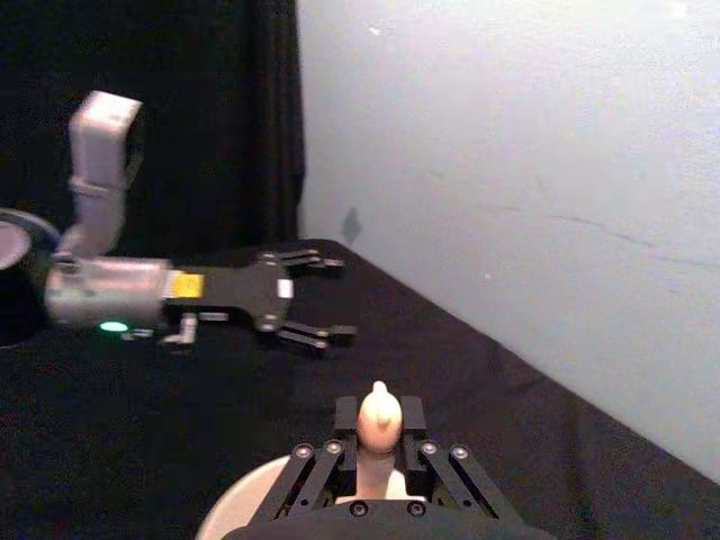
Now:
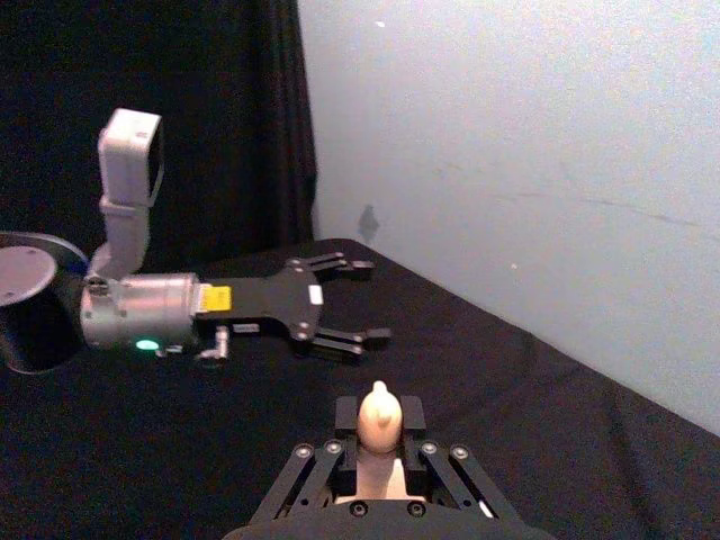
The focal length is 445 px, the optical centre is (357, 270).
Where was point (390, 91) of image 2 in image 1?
[380, 97]
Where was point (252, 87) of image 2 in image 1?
[246, 82]
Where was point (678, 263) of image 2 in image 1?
[637, 281]
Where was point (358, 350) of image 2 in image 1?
[321, 345]
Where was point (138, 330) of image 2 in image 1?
[107, 311]
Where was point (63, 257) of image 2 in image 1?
[34, 233]
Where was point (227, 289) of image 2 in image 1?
[199, 277]
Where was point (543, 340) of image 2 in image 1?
[509, 349]
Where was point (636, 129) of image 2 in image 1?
[605, 151]
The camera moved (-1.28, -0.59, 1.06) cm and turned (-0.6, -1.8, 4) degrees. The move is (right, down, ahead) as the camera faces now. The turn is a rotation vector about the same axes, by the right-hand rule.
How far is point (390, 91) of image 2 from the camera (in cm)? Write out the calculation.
Same point in image 1: (380, 97)
Lens distortion: small
With the camera's turn undone = (380, 97) rotated by (0.6, 1.8, -4) degrees = (382, 90)
Disparity in x = 382 - 390 = -8 px, too small to triangulate
Depth by eye ≈ 67.4 cm
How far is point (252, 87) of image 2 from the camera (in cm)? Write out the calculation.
Same point in image 1: (246, 82)
Lens distortion: small
With the camera's turn undone = (246, 82) rotated by (0.6, 1.8, -4) degrees = (247, 86)
Disparity in x = 247 - 252 = -5 px, too small to triangulate
Depth by eye ≈ 88.8 cm
